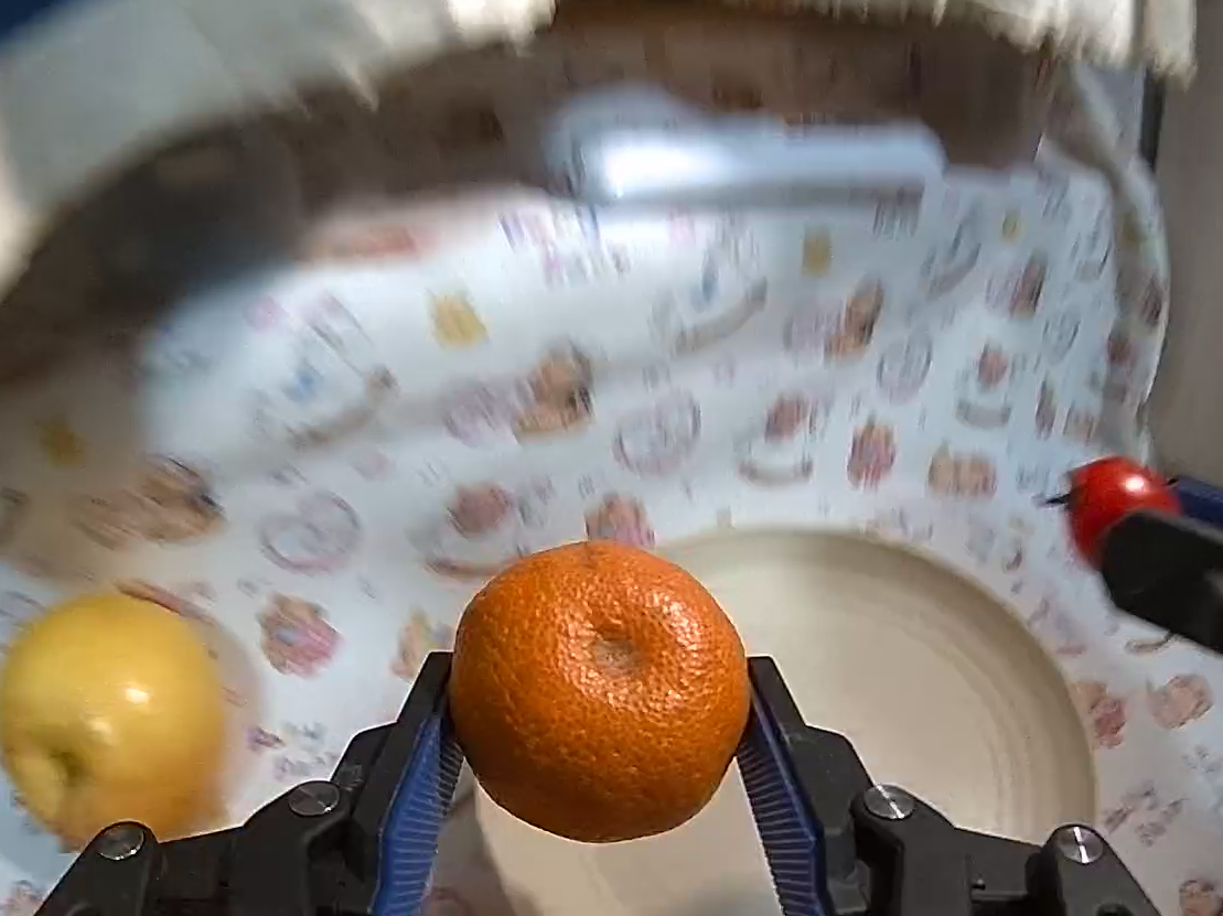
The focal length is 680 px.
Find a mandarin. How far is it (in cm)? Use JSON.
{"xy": [599, 682], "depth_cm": 9.5}
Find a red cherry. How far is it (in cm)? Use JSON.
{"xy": [1107, 488], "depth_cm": 9.6}
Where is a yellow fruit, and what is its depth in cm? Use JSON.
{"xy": [109, 692], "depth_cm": 15.7}
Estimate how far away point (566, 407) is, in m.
0.23
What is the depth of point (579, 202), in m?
0.20
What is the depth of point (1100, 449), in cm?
35.2
